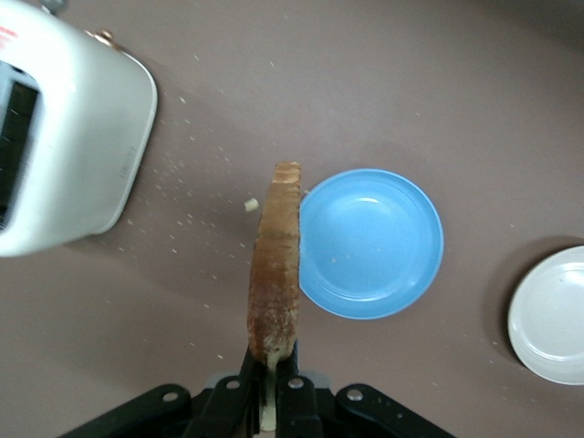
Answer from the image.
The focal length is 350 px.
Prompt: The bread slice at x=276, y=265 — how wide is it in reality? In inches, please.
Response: 0.7 inches

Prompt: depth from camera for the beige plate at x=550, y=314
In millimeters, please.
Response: 487 millimeters

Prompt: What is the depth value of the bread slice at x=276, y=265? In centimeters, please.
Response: 13.8 centimeters

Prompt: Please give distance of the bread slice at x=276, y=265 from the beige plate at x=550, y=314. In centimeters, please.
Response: 51.5 centimeters

